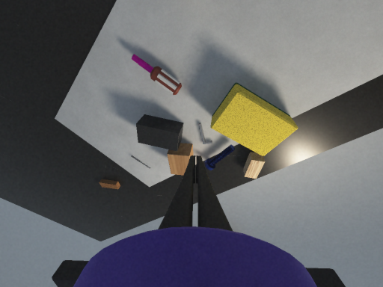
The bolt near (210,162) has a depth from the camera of 293 mm.
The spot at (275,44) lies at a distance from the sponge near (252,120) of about 91 mm.
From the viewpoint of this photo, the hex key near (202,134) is 268 mm away.
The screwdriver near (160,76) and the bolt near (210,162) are 176 mm apart.
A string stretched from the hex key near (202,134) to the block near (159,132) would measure 76 mm.
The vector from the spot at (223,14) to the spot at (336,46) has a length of 130 mm.
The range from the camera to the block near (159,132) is 245 mm.
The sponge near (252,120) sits 202 mm from the camera.
